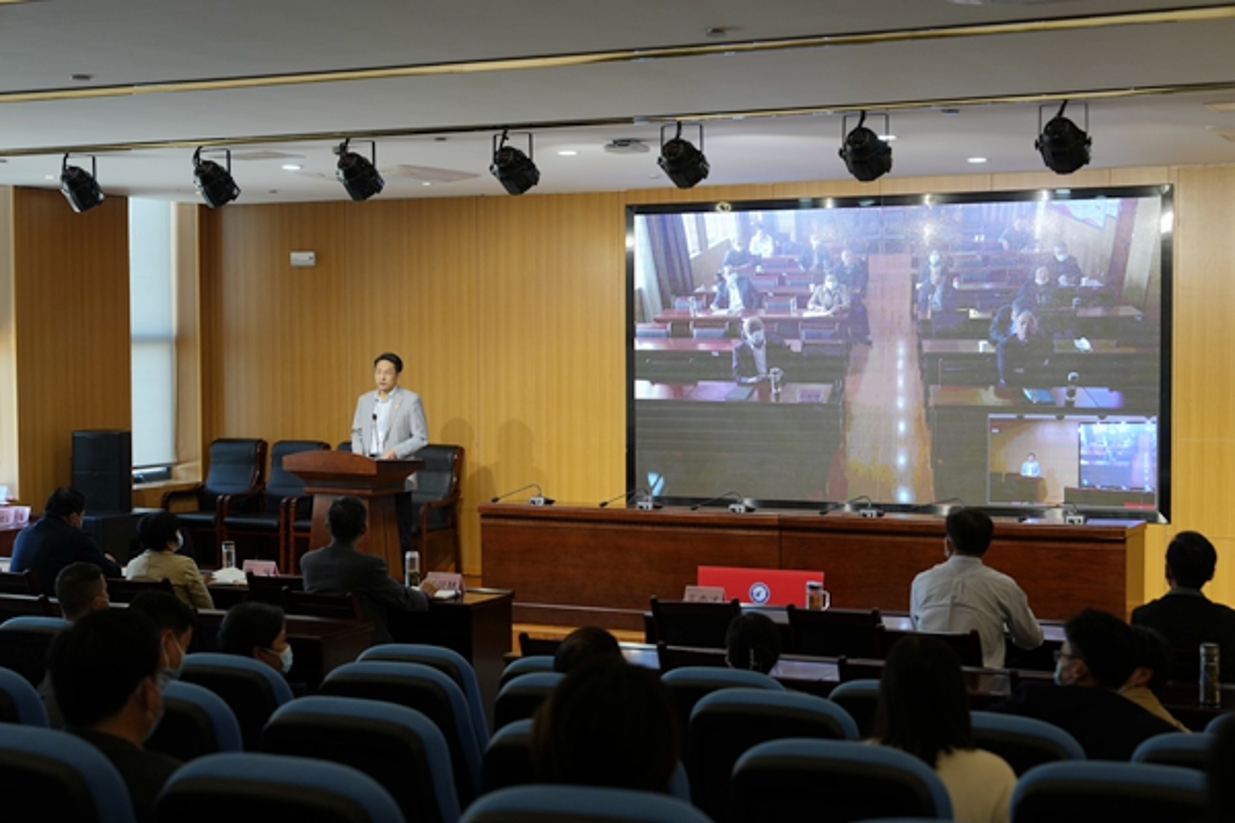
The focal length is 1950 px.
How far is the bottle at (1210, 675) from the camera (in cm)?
680.5
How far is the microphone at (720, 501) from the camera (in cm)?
1218.1
